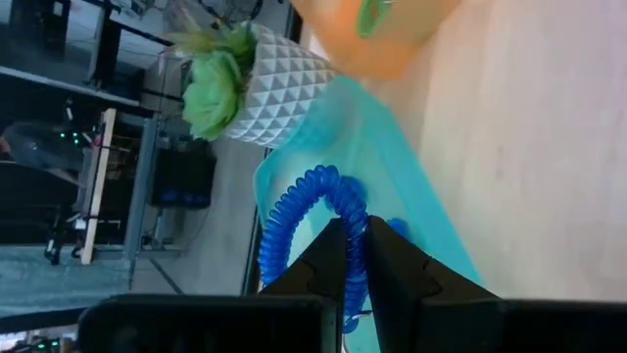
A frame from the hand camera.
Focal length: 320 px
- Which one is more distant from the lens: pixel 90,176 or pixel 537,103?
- pixel 90,176
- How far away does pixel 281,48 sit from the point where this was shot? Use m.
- around 0.33 m
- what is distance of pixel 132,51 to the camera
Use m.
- around 3.39 m
